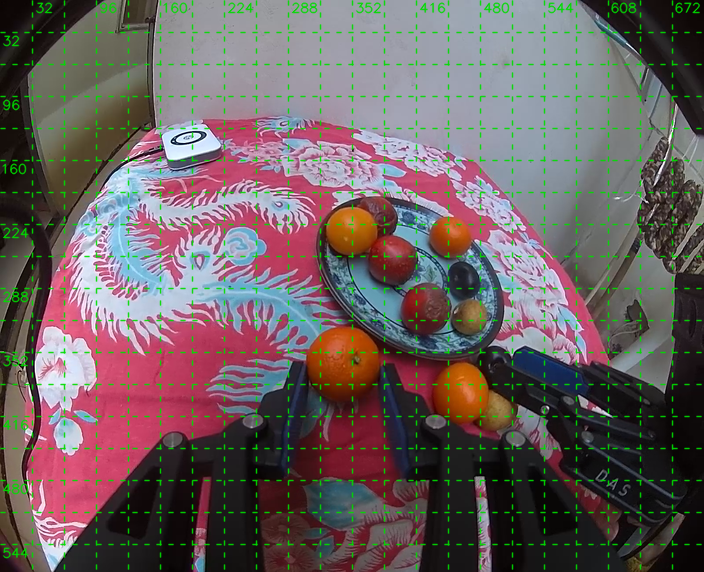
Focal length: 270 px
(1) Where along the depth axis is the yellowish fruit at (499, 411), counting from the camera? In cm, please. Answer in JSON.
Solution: {"answer_cm": 12}
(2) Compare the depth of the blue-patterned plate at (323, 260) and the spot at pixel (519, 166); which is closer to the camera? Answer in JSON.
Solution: {"answer": "blue-patterned plate at (323, 260)"}
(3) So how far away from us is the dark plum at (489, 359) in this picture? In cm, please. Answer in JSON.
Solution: {"answer_cm": 14}
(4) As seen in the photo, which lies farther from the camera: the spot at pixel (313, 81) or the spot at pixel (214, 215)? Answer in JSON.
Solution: {"answer": "spot at pixel (313, 81)"}
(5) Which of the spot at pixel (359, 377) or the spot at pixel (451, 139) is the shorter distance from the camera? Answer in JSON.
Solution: {"answer": "spot at pixel (359, 377)"}
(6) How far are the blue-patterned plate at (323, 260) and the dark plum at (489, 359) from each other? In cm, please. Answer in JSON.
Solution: {"answer_cm": 12}
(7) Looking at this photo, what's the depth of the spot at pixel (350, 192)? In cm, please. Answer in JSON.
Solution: {"answer_cm": 24}
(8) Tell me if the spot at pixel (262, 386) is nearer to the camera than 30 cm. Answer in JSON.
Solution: {"answer": true}
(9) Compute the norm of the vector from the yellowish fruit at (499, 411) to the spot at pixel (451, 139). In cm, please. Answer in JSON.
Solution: {"answer_cm": 45}
